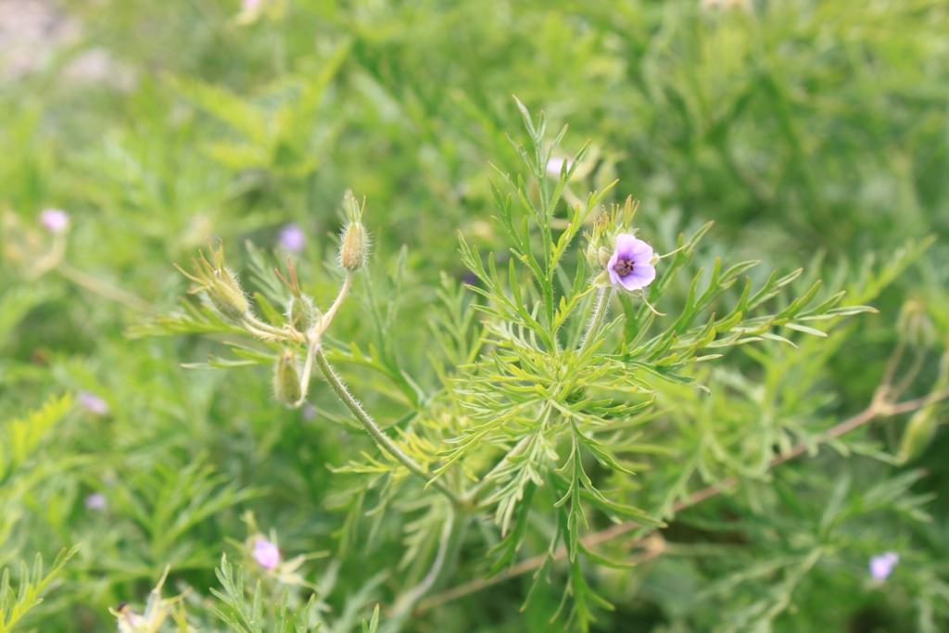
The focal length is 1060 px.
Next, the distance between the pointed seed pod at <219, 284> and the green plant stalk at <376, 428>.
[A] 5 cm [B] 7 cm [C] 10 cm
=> A
